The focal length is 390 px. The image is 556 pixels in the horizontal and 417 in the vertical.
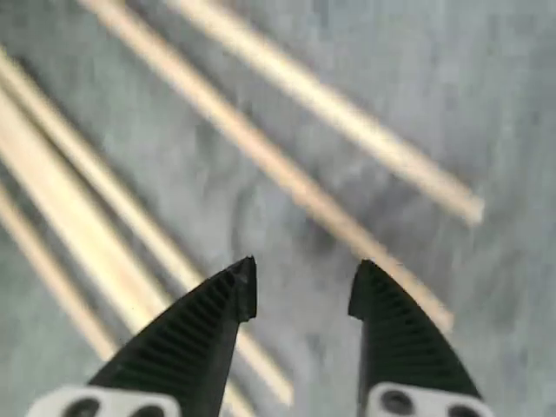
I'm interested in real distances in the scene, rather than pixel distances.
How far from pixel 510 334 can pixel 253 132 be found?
0.457 feet

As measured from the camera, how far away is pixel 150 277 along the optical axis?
16.0 cm

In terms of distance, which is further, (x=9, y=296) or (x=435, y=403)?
(x=9, y=296)

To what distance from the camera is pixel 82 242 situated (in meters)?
0.15

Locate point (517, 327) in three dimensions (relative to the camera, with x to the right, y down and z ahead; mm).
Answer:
(98, 51, 168)

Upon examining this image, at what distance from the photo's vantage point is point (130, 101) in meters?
0.13

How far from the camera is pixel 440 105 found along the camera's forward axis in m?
0.14

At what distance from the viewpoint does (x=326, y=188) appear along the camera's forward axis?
0.476 ft

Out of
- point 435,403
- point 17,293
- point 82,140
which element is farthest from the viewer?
point 17,293

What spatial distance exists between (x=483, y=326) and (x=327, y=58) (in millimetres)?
128

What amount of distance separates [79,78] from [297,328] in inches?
4.95

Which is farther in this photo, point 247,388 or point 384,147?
point 247,388

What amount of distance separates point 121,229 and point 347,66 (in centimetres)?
10.3

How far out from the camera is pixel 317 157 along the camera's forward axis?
14.0 centimetres

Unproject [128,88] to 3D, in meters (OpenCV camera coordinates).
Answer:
(-0.053, -0.040, 0.130)

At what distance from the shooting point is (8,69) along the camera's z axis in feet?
0.41

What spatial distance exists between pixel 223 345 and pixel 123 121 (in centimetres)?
8.4

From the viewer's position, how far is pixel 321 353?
0.17 metres

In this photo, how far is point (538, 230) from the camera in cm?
15.2

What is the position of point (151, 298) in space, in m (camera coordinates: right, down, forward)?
(-0.056, 0.037, 0.162)

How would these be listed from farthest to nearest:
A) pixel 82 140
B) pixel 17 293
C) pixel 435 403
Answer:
pixel 17 293 → pixel 82 140 → pixel 435 403

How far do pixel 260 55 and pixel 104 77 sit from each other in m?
0.05

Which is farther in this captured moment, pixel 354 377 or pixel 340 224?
pixel 354 377
